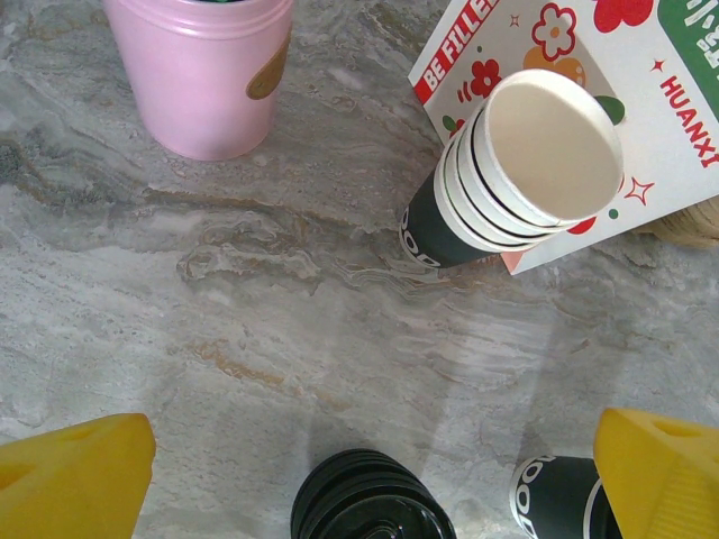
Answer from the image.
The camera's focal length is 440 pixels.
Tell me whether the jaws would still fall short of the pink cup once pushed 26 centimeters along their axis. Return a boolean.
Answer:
False
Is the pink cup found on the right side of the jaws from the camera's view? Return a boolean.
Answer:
False
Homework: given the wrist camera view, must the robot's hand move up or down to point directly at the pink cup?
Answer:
up
